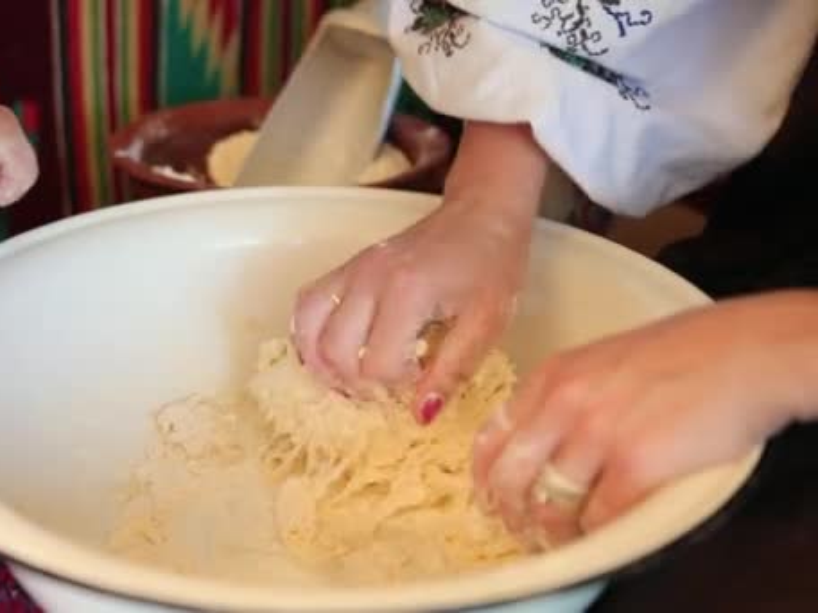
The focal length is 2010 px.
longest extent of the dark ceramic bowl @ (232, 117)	0.25 m
